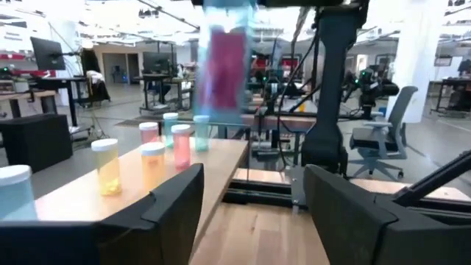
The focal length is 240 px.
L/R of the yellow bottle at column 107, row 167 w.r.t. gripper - Left
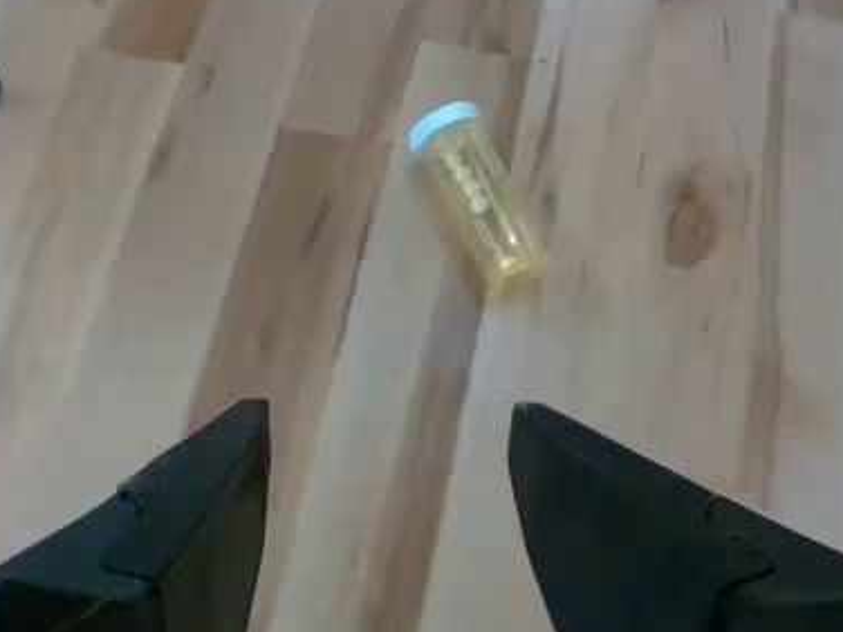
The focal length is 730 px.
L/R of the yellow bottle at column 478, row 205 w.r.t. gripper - Right
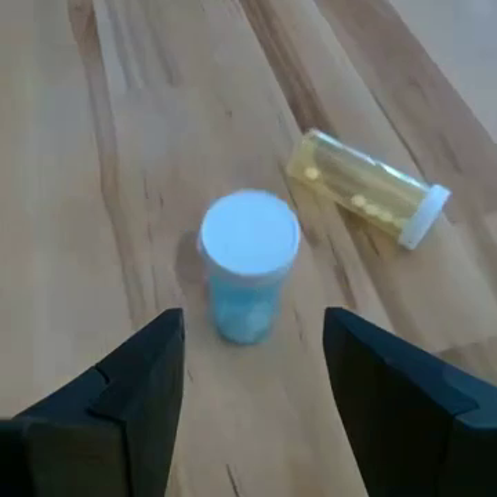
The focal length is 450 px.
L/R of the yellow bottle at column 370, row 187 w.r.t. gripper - Right
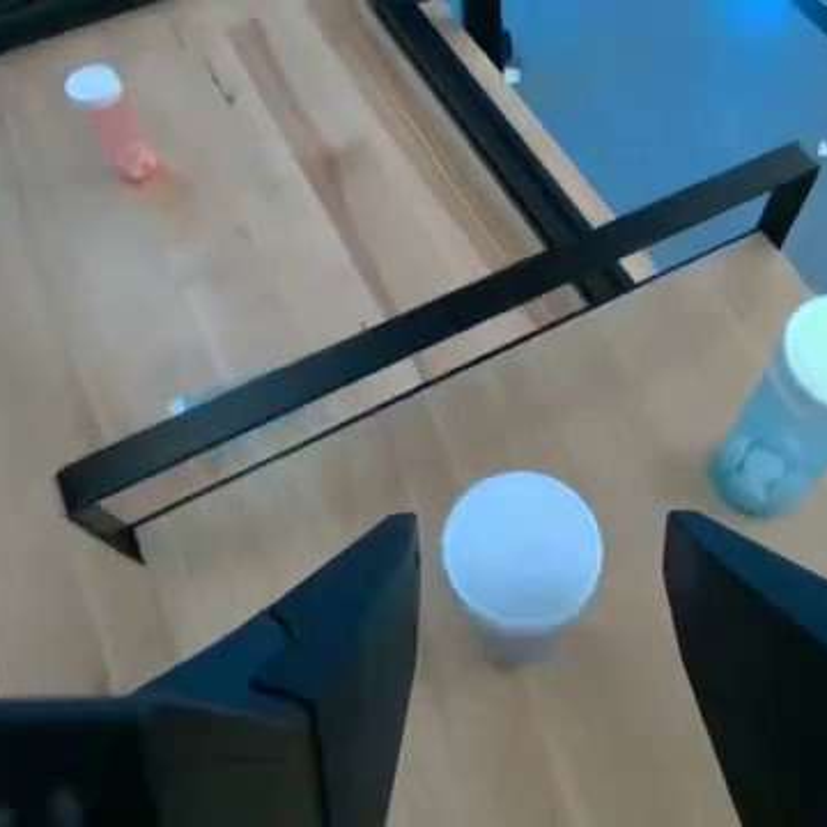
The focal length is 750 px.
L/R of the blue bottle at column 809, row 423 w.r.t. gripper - Right
